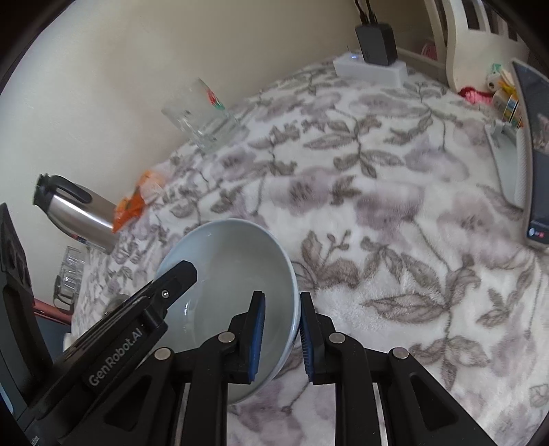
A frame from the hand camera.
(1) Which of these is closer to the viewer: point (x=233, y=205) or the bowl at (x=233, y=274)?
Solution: bowl at (x=233, y=274)
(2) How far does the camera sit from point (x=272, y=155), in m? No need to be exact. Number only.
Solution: 0.25
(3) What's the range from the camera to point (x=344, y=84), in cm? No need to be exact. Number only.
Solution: 25
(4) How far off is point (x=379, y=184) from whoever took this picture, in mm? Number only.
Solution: 164
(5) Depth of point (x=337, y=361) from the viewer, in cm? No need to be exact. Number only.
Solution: 7
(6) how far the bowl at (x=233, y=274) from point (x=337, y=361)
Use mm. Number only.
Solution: 97
